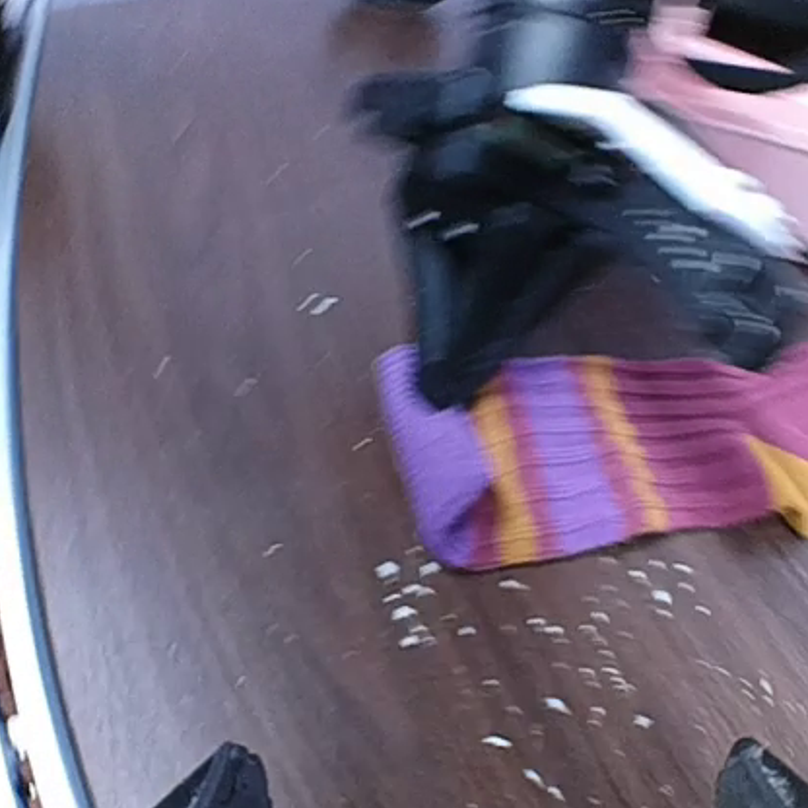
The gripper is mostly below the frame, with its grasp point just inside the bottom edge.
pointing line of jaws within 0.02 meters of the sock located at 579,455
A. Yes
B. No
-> B
